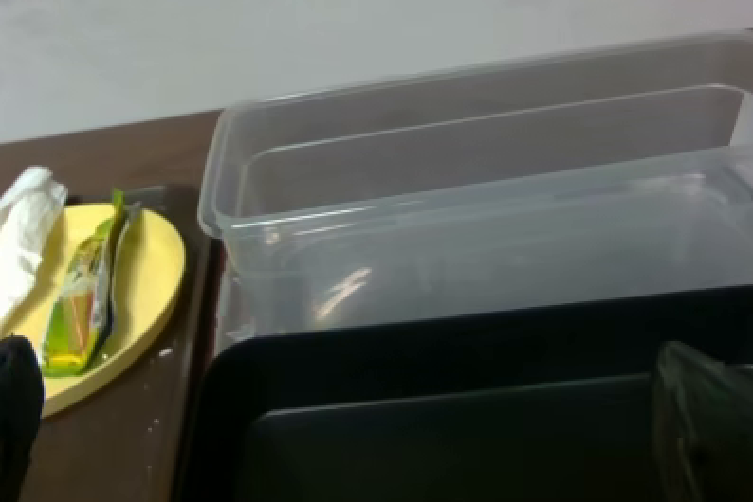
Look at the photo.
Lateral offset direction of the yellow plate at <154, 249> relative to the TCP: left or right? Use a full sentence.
To grasp the yellow plate, the jaws have to slide left.

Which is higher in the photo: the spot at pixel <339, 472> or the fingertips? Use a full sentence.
The fingertips are higher in the photo.

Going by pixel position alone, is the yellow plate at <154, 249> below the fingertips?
No.

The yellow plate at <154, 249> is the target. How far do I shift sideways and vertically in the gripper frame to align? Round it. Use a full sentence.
Aligning the claw with the yellow plate at <154, 249> in the gripper's own frame takes 12 centimeters left and 14 centimeters down.

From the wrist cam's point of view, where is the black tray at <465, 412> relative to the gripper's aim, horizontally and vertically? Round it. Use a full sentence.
Centering the claw on the black tray at <465, 412> means moving it 6 centimeters right and 14 centimeters down.

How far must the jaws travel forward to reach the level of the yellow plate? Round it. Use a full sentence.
Along the gripper's pointing direction, the yellow plate lies ahead of the fingertips by 27 centimeters.

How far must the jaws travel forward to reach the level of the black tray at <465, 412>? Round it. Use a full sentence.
Moving straight along its axis, the tool tip reaches the level of the black tray at <465, 412> after 13 centimeters.

